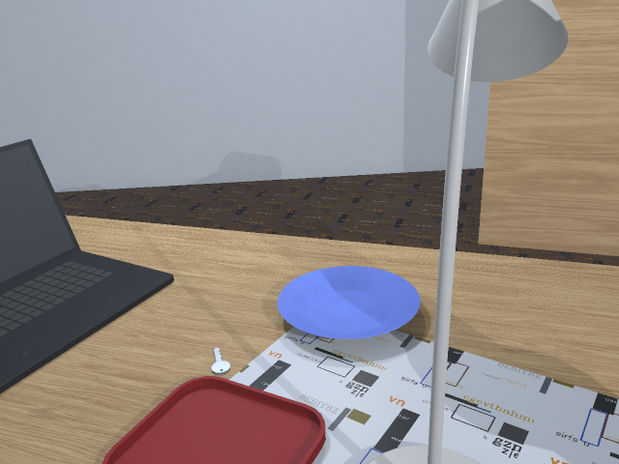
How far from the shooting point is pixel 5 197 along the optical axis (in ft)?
3.034

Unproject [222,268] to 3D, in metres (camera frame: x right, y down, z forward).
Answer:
(-0.147, 0.062, 0.955)

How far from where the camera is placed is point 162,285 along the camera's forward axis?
0.893 metres

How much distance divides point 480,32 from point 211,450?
47.9cm

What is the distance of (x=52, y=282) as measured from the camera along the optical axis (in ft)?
2.983

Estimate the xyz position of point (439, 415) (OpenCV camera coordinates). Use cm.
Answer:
(10.1, 14.3, 44.0)

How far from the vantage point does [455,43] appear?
0.526 meters

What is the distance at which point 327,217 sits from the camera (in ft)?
8.930

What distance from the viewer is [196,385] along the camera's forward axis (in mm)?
664

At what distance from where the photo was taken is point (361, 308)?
31.69 inches

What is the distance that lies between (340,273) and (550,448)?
15.70 inches

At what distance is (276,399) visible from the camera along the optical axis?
2.057 ft

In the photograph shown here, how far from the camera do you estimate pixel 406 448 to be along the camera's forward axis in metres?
0.543

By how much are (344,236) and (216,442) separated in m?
1.958

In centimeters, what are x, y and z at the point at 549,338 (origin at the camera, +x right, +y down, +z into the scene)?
(30.7, 13.7, 72.4)

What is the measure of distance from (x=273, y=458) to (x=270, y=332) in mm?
230
